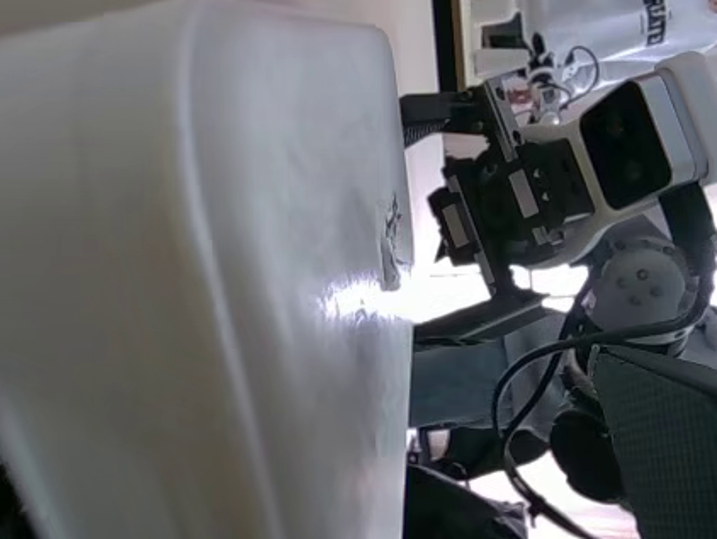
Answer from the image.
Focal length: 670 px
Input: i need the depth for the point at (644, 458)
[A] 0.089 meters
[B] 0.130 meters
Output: [A]
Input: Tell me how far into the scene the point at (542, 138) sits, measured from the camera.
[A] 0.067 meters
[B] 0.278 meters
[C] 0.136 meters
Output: [B]
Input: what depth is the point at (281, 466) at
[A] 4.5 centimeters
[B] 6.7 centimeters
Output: [B]
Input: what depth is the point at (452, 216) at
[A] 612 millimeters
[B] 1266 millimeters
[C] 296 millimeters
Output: [C]
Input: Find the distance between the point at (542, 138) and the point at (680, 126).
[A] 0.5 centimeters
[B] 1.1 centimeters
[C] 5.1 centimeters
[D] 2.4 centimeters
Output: [C]
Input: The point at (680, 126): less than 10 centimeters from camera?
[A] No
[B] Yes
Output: [A]
